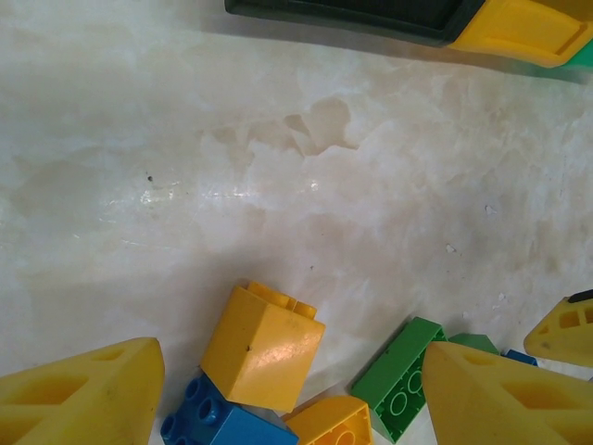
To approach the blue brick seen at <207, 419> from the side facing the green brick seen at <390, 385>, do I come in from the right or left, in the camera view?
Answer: right
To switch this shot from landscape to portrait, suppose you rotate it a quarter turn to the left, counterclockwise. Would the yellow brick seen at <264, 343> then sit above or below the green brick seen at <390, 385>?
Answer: below
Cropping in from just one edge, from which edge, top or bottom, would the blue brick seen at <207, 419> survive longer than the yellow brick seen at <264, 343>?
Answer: top
